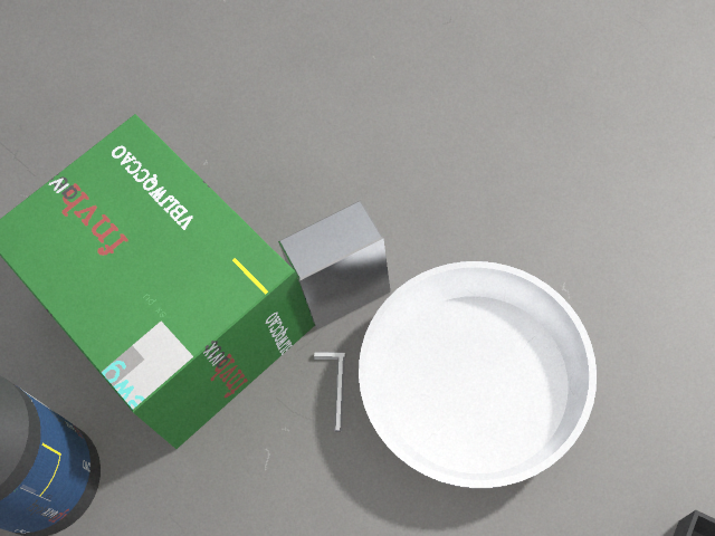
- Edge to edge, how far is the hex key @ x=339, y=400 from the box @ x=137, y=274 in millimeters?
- 11 mm
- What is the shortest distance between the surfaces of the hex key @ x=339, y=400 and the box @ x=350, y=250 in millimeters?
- 13 mm
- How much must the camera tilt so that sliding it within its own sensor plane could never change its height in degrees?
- 24°
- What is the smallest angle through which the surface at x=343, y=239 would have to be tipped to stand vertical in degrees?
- 90°
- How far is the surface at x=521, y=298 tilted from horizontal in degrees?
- 64°
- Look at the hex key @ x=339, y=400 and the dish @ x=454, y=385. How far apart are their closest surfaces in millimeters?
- 16 mm
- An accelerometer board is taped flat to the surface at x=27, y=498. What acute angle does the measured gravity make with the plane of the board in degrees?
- 0°
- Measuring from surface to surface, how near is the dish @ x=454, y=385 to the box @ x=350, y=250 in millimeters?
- 10 mm
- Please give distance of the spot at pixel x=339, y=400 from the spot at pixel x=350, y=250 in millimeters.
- 83 mm
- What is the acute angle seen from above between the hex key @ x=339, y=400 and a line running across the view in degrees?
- 88°
